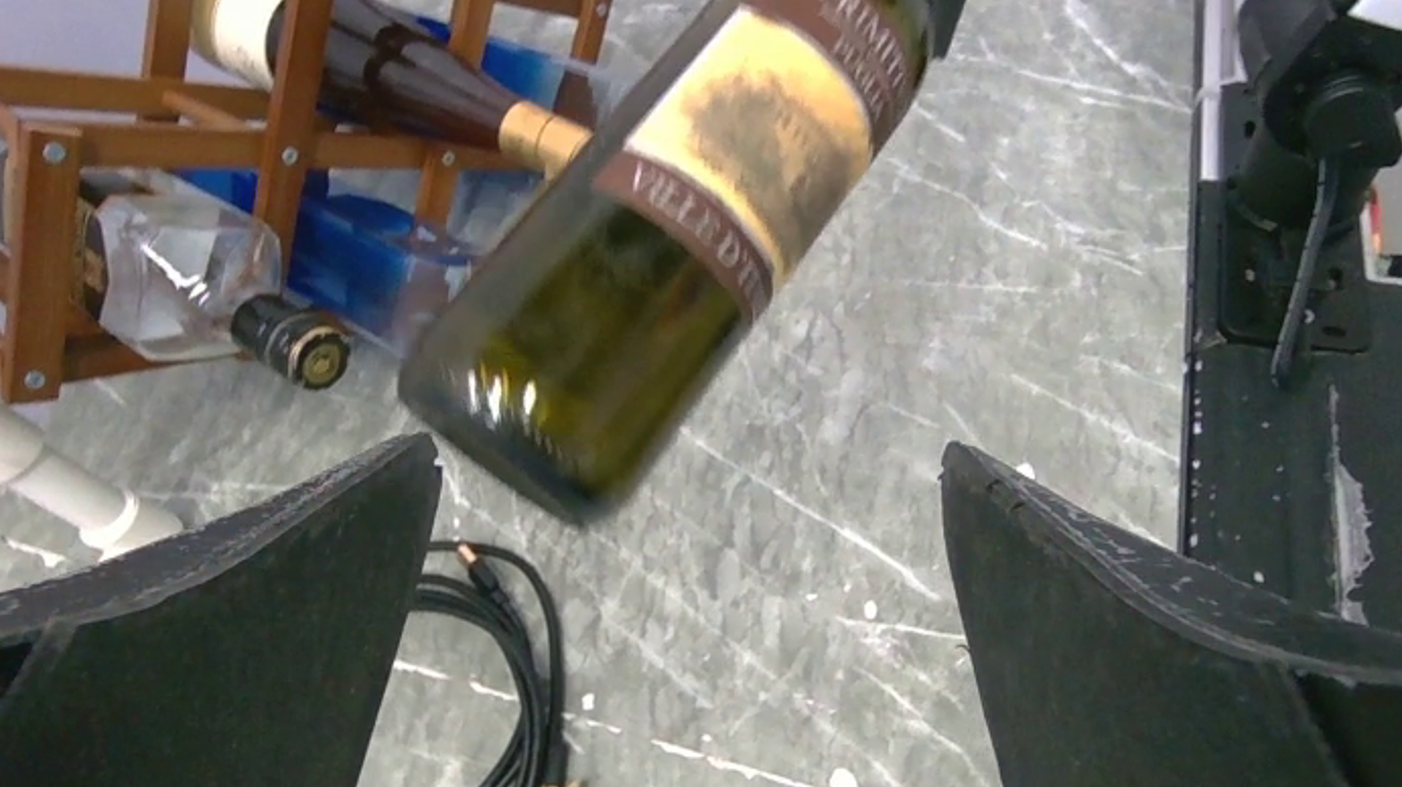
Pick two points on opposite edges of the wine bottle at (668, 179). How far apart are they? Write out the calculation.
Actual size ≈ 6.7 cm
Endpoints: (599, 127), (790, 272)
Apparent size = √((790 - 599)² + (272 - 127)²) = 240 px
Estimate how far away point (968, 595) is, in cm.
13.2
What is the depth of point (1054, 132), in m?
0.570
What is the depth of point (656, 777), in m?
0.395
